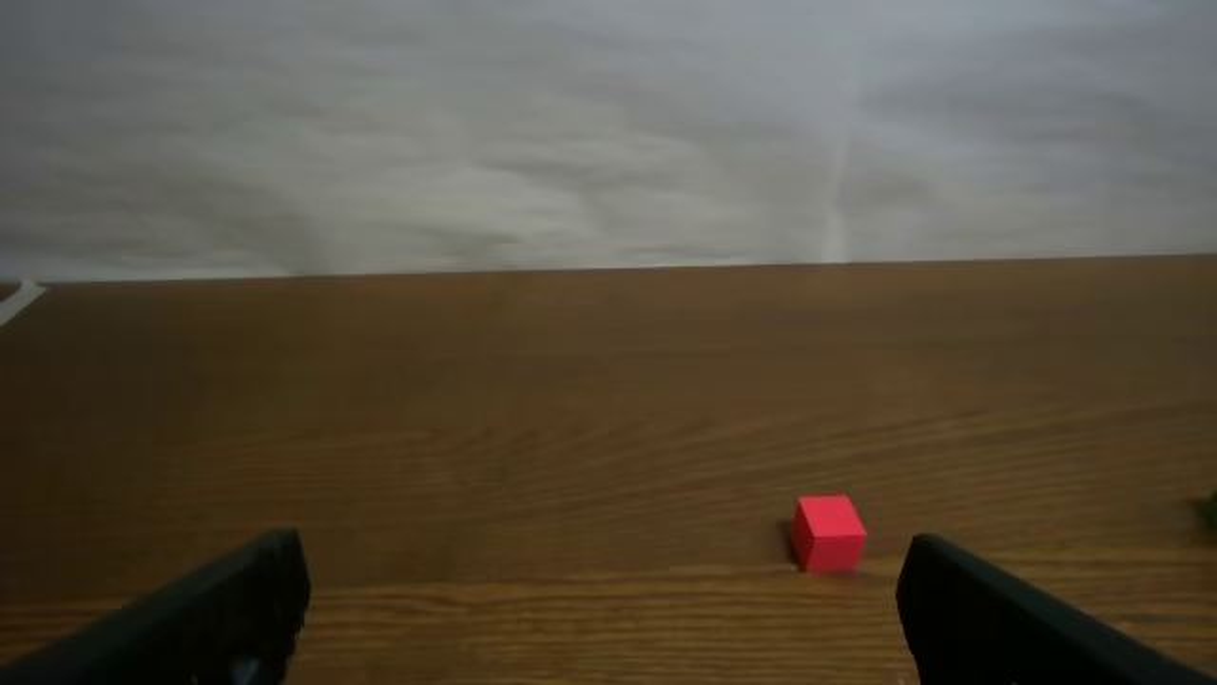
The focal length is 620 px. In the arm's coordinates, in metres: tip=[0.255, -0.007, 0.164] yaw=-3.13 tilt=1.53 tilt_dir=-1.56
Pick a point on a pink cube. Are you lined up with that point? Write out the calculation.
Pink cube: pixel (828, 535)
Where the gripper would land if lowered straight down: below the picture
Error right in the picture ≈ 0.103 m
Error up in the picture ≈ 0.154 m
Picture right, in the arm's axes = (cos(yaw), sin(yaw)) = (cos(-3.13), sin(-3.13)) = (-1.000, -0.012)
Picture up, in the arm's axes = (-sin(yaw), cos(yaw)) = (0.012, -1.000)
Move = error right * picture right + error up * picture up = 0.103 * (-1.000, -0.012) + 0.154 * (0.012, -1.000) = (-0.101, -0.155) m
Goal = tip + move = (0.255, -0.007) + (-0.101, -0.155) = (0.154, -0.162) m
Length of the move = sqrt((-0.101)^2 + (-0.155)^2) = 0.185 m
Lined up (within 0.02 m)? 0.185 >= 0.02, so no
